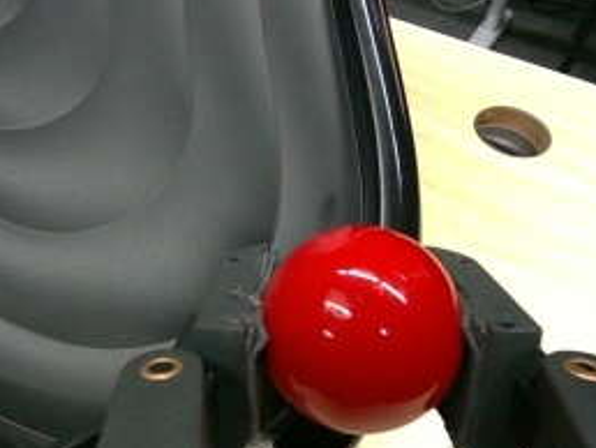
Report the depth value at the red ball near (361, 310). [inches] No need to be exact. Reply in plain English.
From the viewpoint of this photo, the red ball near (361, 310) is 3 inches away.

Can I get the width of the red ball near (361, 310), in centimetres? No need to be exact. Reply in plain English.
A grasp on the red ball near (361, 310) requires a jaw opening of about 3 centimetres.

